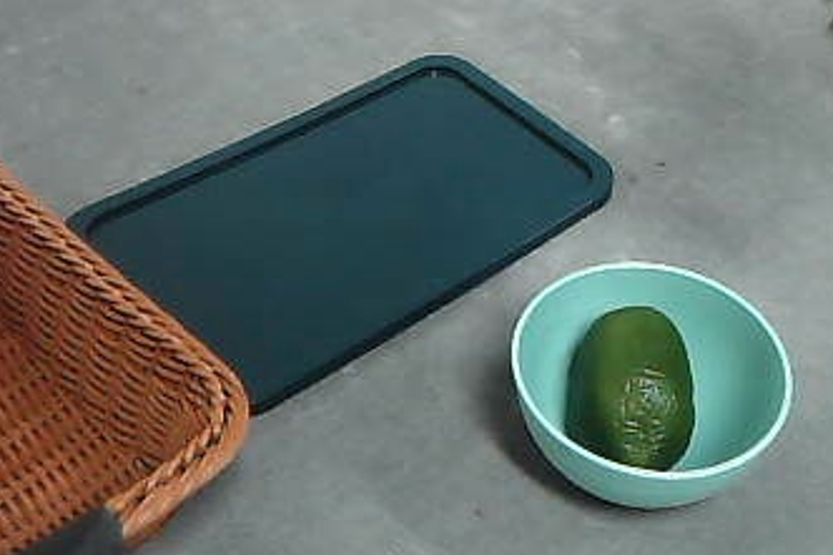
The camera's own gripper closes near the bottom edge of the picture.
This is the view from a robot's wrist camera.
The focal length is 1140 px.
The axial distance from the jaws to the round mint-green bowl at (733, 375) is 360 millimeters.
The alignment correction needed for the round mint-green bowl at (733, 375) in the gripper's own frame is 94 millimeters to the right and 159 millimeters down.
